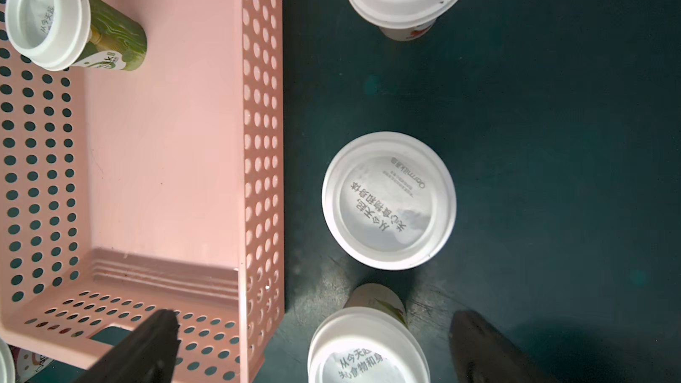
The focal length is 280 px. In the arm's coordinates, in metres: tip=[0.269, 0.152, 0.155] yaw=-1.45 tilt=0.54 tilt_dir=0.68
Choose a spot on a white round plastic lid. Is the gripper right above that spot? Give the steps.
White round plastic lid: pixel (388, 200)
Spot straight below the gripper: (361, 232)
Error right in the picture ≈ 0.023 m
Error up in the picture ≈ 0.033 m
Picture right, in the arm's axes = (cos(yaw), sin(yaw)) = (cos(-1.45), sin(-1.45)) = (0.121, -0.993)
Picture up, in the arm's axes = (-sin(yaw), cos(yaw)) = (0.993, 0.121)
Move = error right × picture right + error up × picture up = 0.023 × (0.121, -0.993) + 0.033 × (0.993, 0.121) = (0.036, -0.019) m
New position = tip + move = (0.269, 0.152) + (0.036, -0.019) = (0.305, 0.133) m
Length of the move = √(0.036² + (-0.019)²) = 0.041 m
Lined up (within 0.02 m)? 0.041 ≥ 0.02, so no
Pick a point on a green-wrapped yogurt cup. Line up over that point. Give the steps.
Green-wrapped yogurt cup: pixel (117, 47)
Spot straight below the gripper: (361, 232)
Error right in the picture ≈ -0.213 m
Error up in the picture ≈ 0.150 m
Picture right, in the arm's axes = (cos(yaw), sin(yaw)) = (cos(-1.45), sin(-1.45)) = (0.121, -0.993)
Picture up, in the arm's axes = (-sin(yaw), cos(yaw)) = (0.993, 0.121)
Move = error right × picture right + error up × picture up = -0.213 × (0.121, -0.993) + 0.150 × (0.993, 0.121) = (0.123, 0.230) m
New position = tip + move = (0.269, 0.152) + (0.123, 0.230) = (0.392, 0.382) m
Length of the move = √(0.123² + 0.230²) = 0.261 m
Already lined up (within 0.02 m)? 0.261 ≥ 0.02, so no
